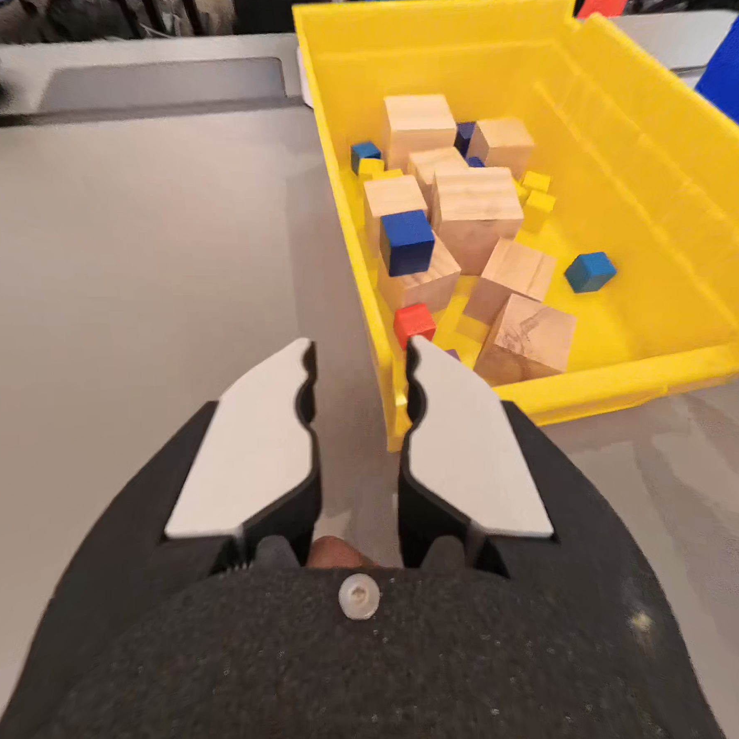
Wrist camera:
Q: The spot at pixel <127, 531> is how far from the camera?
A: The estimated depth of the spot at pixel <127, 531> from the camera is 0.061 m.
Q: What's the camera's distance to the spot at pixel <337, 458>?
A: The distance from the camera to the spot at pixel <337, 458> is 0.191 m.
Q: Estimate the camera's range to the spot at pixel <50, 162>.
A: The camera sees the spot at pixel <50, 162> at a depth of 0.298 m.
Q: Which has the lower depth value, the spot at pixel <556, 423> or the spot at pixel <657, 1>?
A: Out of the spot at pixel <556, 423> and the spot at pixel <657, 1>, closest to the camera is the spot at pixel <556, 423>.
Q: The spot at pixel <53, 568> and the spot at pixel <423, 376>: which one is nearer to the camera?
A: From the camera's viewpoint, the closer of the spot at pixel <53, 568> and the spot at pixel <423, 376> is the spot at pixel <423, 376>.
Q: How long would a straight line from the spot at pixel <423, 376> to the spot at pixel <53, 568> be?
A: The distance from the spot at pixel <423, 376> to the spot at pixel <53, 568> is 0.205 m.
